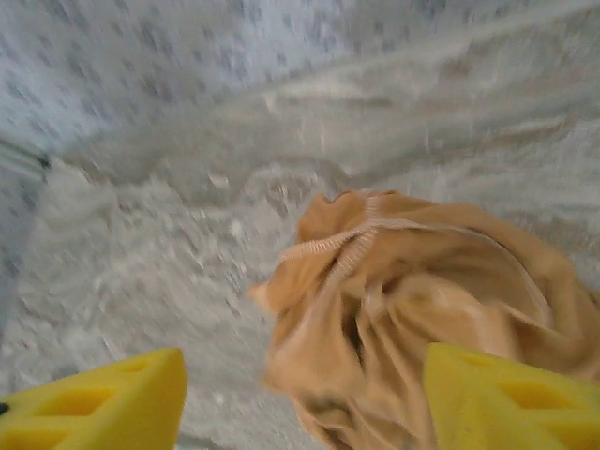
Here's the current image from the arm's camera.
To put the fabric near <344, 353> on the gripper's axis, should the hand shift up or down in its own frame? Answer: down
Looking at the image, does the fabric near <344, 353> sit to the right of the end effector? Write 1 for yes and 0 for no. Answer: 1
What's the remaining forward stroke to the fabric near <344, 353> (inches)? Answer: 3.6 inches
